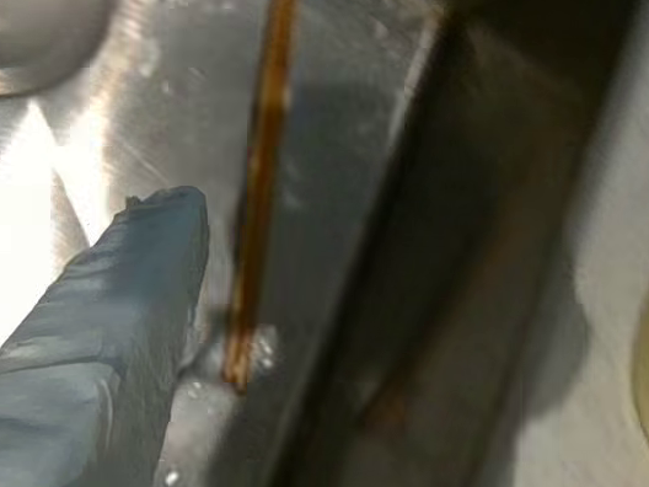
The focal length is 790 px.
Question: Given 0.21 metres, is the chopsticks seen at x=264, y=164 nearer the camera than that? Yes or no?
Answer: no

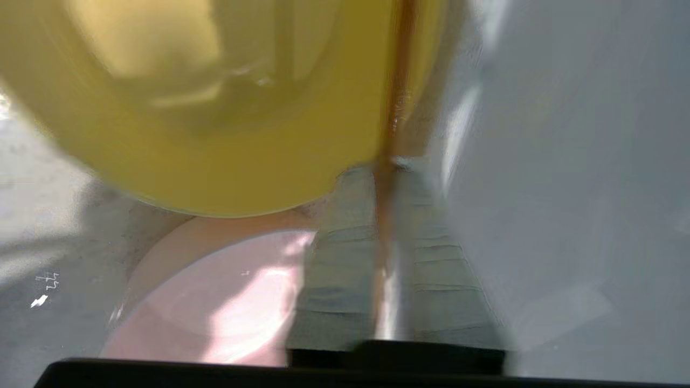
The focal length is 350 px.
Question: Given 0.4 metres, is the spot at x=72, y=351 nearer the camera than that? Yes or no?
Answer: yes

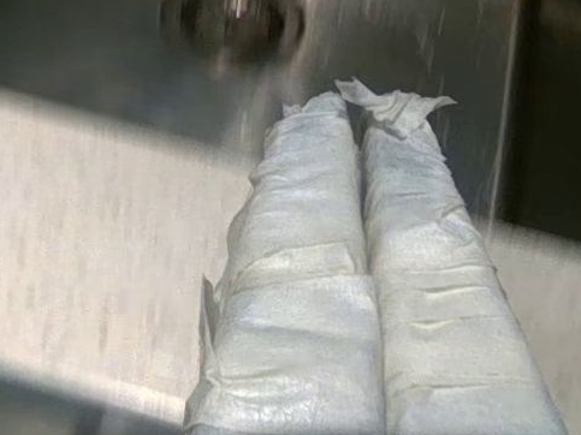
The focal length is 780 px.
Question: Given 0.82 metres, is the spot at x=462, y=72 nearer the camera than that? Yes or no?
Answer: yes

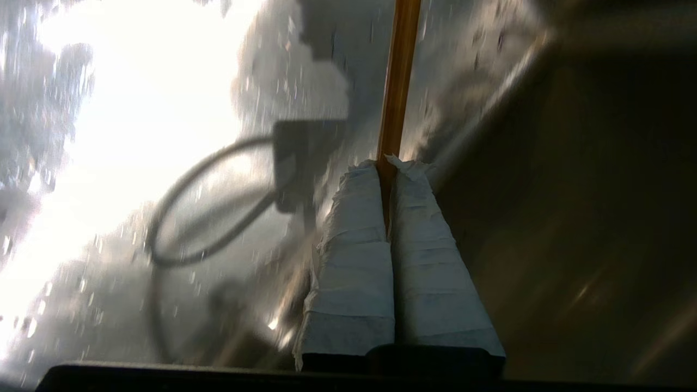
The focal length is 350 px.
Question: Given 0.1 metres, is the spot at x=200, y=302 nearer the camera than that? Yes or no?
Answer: no

